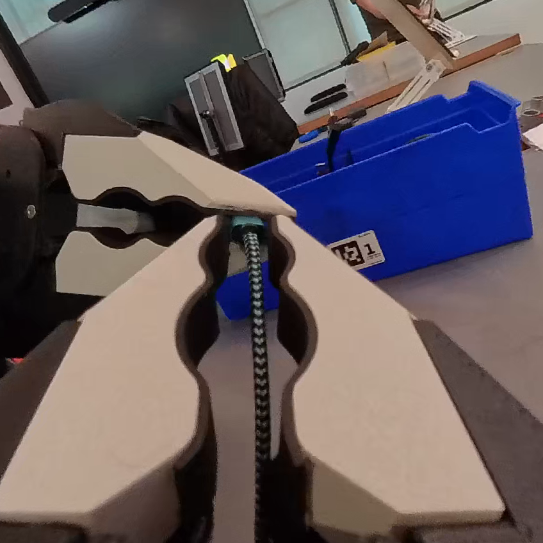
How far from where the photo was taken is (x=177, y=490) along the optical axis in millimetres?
69

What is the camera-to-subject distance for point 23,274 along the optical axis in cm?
21.1

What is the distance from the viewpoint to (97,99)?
3756mm

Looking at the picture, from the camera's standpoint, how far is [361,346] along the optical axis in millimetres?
89

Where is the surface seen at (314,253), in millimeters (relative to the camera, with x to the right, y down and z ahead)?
(9, -4, 115)

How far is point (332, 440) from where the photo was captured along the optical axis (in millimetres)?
73

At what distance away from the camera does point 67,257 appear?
0.202 meters

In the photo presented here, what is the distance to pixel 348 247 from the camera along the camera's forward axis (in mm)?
426

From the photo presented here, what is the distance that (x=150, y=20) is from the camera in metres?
3.576

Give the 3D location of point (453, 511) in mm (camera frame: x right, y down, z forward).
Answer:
(22, 30, 65)

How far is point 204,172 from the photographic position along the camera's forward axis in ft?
0.557

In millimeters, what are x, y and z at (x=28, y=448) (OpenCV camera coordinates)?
(-33, 24, 69)
